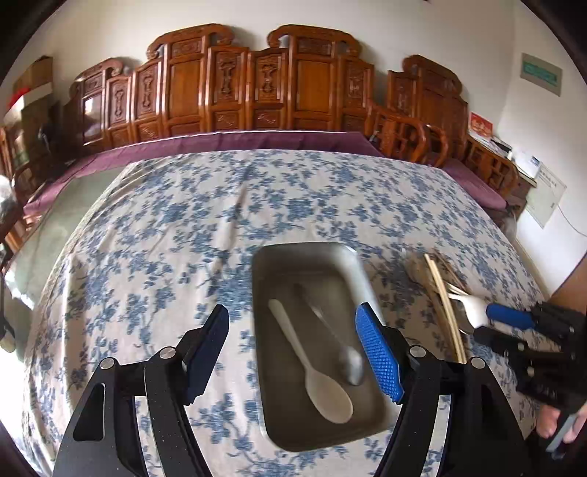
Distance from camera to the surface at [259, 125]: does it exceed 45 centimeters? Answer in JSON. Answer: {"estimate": true}
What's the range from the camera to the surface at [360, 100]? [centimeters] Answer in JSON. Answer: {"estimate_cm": 104.0}
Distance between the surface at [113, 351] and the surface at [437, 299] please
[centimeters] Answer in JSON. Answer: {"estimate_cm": 44.3}
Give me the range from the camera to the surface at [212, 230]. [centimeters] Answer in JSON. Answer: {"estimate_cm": 34.3}
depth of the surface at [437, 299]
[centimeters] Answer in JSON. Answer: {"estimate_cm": 28.0}
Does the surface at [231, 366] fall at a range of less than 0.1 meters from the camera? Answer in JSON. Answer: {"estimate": false}
